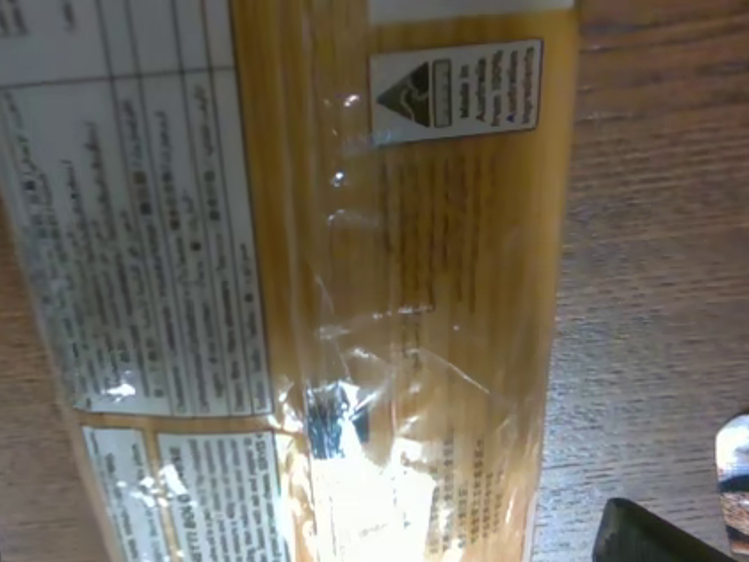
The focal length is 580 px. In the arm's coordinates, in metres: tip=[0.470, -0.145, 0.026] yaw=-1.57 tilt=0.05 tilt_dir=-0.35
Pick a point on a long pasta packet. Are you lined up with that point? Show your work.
Long pasta packet: at (306, 321)
Spot straight below the gripper: (299, 518)
Error right in the image ≈ 0.001 m
Error up in the image ≈ 0.036 m
Image right, in the arm's axes = (cos(yaw), sin(yaw)) = (cos(-1.57), sin(-1.57)) = (0.001, -1.000)
Image up, in the arm's axes = (-sin(yaw), cos(yaw)) = (1.000, 0.001)
Move = error right × image right + error up × image up = 0.001 × (0.001, -1.000) + 0.036 × (1.000, 0.001) = (0.036, -0.001) m
New position = tip + move = (0.470, -0.145) + (0.036, -0.001) = (0.506, -0.146) m
Length of the move = √(0.036² + (-0.001)²) = 0.036 m
Lined up (within 0.02 m)? 0.036 ≥ 0.02, so no
